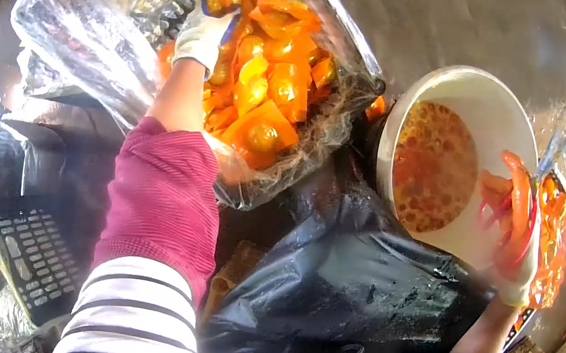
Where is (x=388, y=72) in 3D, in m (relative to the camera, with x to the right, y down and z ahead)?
(0.289, -0.269, 0.674)

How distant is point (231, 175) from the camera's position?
41.6cm

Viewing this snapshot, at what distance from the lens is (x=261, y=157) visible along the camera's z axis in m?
0.44

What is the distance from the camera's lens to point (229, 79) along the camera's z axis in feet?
1.33

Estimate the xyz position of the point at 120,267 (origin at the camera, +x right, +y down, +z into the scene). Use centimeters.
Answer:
(-9.6, 5.7, 14.3)

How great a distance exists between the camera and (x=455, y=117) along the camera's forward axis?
0.52 meters

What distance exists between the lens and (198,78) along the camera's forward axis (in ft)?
1.01

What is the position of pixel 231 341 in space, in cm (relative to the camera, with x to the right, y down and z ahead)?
(-6.2, 22.8, 33.4)

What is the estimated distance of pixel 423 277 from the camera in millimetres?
288

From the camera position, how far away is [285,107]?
17.04 inches

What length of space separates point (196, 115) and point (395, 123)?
255mm

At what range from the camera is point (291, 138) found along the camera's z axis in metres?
0.44

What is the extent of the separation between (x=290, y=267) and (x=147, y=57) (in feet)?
1.14

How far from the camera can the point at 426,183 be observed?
0.54 metres
